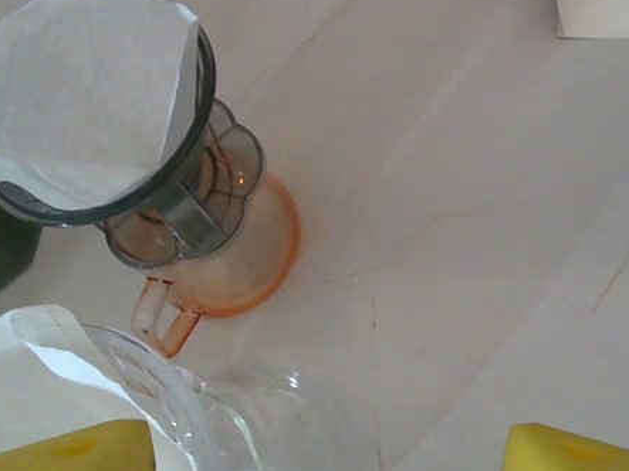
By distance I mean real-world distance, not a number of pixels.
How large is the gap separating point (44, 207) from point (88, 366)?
8.3cm

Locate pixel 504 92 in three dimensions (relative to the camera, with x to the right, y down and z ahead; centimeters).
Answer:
(12.2, -9.1, 35.8)

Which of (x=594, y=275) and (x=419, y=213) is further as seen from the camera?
(x=419, y=213)

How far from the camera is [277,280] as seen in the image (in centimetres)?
34.9

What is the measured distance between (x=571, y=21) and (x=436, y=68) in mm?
87

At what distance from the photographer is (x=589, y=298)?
0.31m

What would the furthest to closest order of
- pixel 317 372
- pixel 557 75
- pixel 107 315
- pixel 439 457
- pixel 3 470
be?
pixel 107 315
pixel 557 75
pixel 317 372
pixel 439 457
pixel 3 470

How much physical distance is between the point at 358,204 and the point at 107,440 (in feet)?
0.94

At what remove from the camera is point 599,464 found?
0.242 feet

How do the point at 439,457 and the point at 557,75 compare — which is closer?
the point at 439,457

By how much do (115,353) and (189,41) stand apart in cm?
11.6

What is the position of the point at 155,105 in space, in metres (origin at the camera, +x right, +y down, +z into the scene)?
(-0.057, -0.047, 0.202)

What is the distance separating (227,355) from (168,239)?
0.10 metres

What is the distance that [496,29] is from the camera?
14.73 inches

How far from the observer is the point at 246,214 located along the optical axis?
0.907 ft

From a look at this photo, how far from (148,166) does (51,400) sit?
3.22 inches

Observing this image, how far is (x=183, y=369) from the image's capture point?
13.59 inches

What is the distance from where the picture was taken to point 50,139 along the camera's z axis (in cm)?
21.5

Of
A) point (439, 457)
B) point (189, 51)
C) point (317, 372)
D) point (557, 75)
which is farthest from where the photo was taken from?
point (557, 75)

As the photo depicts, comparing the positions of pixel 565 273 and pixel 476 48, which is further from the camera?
pixel 476 48

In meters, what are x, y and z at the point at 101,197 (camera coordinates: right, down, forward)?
(-0.074, -0.013, 0.195)

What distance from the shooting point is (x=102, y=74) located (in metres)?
0.22

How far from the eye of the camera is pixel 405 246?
0.34 meters
